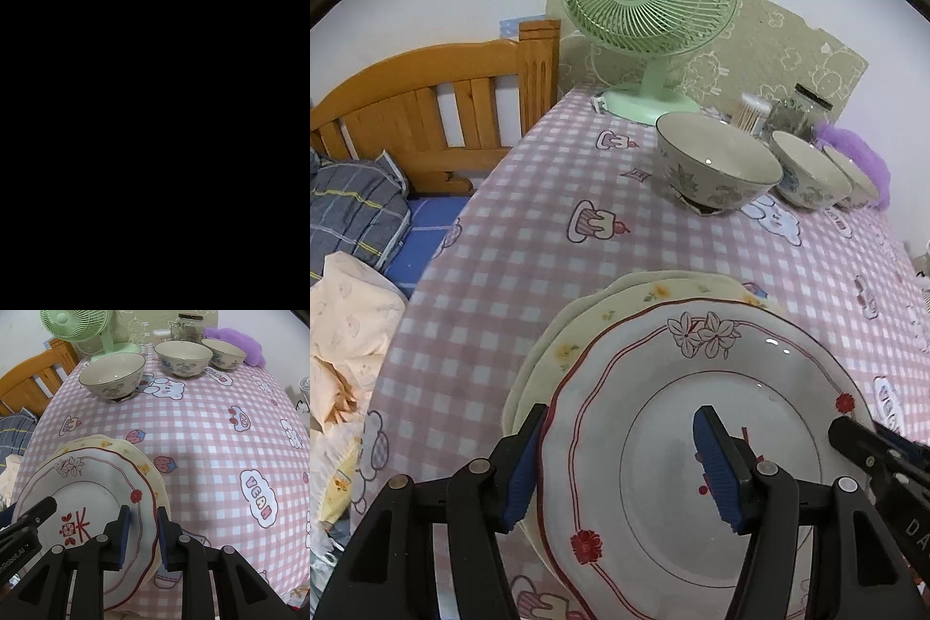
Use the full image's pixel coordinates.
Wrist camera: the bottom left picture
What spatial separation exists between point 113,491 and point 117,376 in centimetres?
25.6

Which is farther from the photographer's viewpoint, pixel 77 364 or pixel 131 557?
pixel 77 364

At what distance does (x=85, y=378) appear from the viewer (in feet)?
0.72

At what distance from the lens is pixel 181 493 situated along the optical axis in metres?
0.19

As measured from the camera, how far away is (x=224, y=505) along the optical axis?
176mm

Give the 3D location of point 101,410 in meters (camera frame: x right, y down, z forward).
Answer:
(-0.102, -0.108, 0.262)

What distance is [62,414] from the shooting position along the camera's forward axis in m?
0.27

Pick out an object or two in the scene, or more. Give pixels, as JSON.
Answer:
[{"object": "glass jar", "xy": [188, 326]}, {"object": "green fan", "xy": [86, 326]}, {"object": "purple plush", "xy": [239, 343]}]

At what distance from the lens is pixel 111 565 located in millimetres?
59

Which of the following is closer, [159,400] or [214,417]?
[214,417]

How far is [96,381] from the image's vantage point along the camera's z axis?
24.2cm

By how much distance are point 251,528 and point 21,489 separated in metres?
0.41

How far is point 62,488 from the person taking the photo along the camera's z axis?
0.13 m

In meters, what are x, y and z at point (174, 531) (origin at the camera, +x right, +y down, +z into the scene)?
(0.013, 0.041, 0.084)

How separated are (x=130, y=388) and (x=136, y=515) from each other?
0.21 meters

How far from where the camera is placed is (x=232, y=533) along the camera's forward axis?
0.524ft

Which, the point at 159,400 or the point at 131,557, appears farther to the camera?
the point at 159,400

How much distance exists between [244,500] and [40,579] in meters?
0.23
